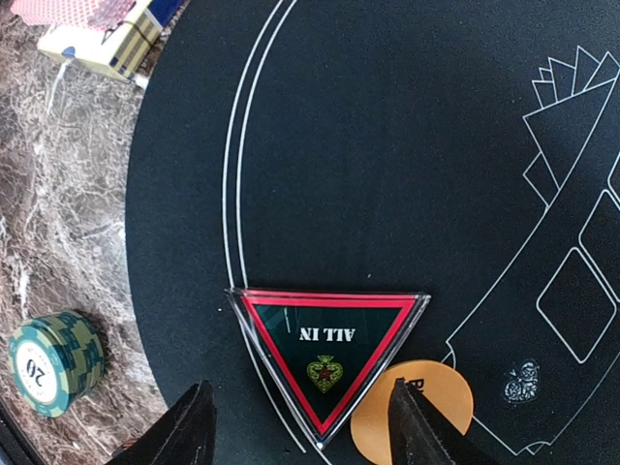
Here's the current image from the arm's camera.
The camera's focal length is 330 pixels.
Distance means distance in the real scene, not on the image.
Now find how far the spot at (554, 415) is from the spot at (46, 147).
28.1 centimetres

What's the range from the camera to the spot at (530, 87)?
11.3 centimetres

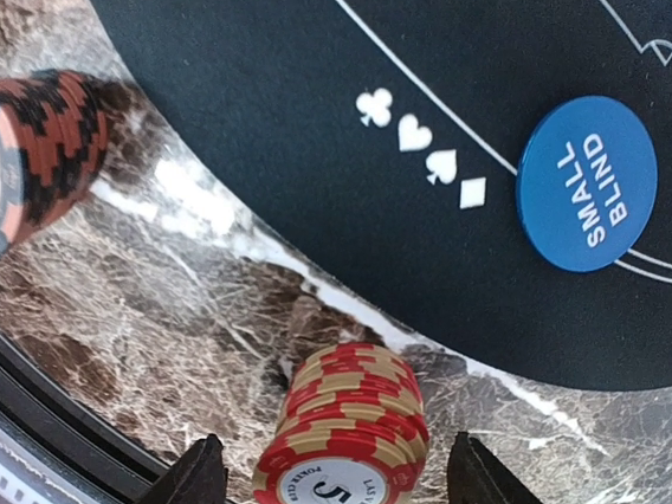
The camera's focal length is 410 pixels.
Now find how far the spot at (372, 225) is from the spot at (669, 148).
9.7 centimetres

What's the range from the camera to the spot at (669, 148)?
9.3 centimetres

